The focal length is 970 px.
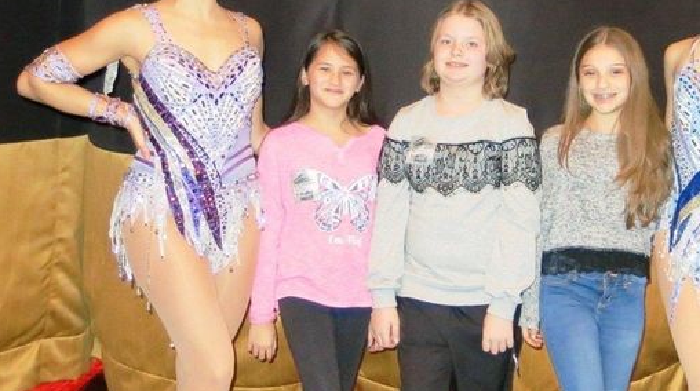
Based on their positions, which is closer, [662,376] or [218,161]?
[218,161]

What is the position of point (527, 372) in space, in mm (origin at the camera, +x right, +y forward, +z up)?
(653, 3560, -653)

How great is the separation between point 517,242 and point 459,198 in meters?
0.20

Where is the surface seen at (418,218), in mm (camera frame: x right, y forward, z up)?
(193, 2738, -64)

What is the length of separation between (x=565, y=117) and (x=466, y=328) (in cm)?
70

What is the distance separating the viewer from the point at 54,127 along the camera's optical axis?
398cm

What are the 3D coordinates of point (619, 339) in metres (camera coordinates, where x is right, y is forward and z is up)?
(0.73, 2.62, -0.39)

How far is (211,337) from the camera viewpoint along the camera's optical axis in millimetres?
2677

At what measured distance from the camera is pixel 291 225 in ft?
9.51

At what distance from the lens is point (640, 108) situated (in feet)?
8.93

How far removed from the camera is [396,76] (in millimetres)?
3513

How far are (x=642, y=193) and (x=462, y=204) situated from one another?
50 centimetres

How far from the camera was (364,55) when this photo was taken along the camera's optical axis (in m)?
3.18

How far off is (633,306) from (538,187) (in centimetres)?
42

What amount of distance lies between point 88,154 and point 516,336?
79.5 inches

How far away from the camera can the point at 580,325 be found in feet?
8.55

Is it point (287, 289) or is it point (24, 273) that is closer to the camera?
point (287, 289)

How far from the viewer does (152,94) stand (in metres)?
2.78

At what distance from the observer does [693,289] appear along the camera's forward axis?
2581 millimetres

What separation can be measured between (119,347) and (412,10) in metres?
1.73

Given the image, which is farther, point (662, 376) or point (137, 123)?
point (662, 376)
